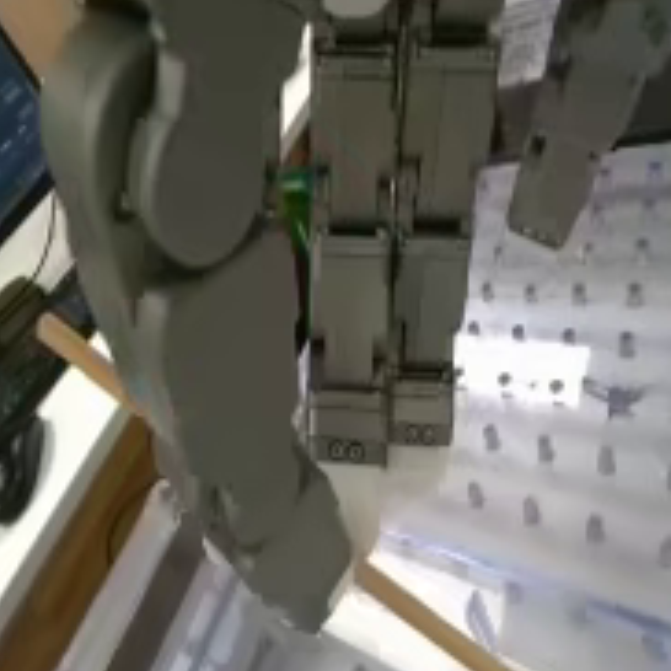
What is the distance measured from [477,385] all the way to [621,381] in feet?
0.220

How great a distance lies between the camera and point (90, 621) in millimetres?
213

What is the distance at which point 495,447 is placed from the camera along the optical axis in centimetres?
24.5

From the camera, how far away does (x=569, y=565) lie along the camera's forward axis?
20.3 cm

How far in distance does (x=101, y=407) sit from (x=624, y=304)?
498 millimetres

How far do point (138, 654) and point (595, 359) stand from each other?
242 millimetres

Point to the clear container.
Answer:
[639, 643]

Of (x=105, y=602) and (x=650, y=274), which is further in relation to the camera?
(x=650, y=274)

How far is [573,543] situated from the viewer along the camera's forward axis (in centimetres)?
20.6

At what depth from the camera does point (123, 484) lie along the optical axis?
1654 millimetres

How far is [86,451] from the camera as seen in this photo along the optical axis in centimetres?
51.0

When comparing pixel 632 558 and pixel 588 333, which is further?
pixel 588 333

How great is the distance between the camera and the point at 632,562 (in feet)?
0.632

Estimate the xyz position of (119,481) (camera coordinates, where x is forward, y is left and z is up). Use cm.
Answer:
(165.4, 71.9, -36.6)

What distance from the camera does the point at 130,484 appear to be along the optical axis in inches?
64.42

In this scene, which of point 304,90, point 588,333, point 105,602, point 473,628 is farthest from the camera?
point 304,90

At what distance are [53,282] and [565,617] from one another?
83.6 cm

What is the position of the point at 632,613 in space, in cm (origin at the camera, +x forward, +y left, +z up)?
(12.6, -7.5, -5.3)
